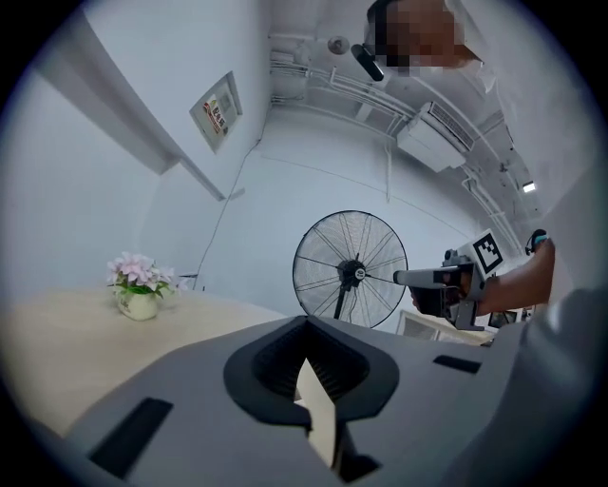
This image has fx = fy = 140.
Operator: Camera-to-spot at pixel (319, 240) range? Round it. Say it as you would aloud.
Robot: eighty-six centimetres
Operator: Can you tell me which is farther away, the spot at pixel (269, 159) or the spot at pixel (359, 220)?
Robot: the spot at pixel (269, 159)
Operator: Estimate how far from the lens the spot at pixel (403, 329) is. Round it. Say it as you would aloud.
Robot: one hundred forty-one centimetres
